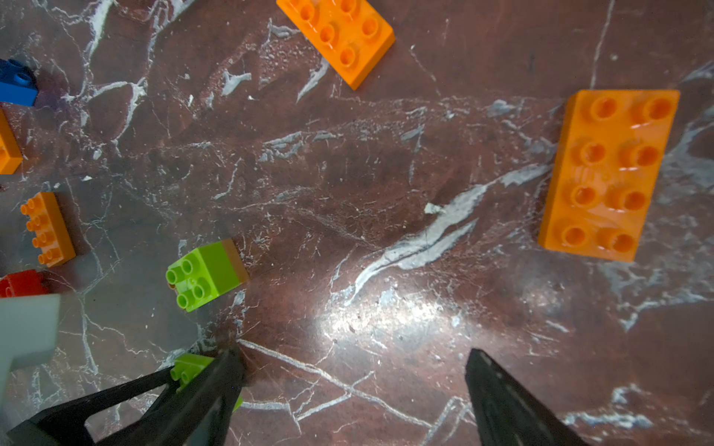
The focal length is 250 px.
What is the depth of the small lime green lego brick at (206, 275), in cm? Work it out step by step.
Real span ≈ 3.1 cm
Endpoints: (193, 250), (218, 296)
Span in the image = sqrt((218 - 193)^2 + (296 - 250)^2) = 52 px
Distance from the camera = focal length * real span / span in the image = 250 * 3.1 / 52 = 14.9 cm
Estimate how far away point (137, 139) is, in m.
0.202
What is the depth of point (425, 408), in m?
0.152
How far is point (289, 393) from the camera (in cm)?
18.4
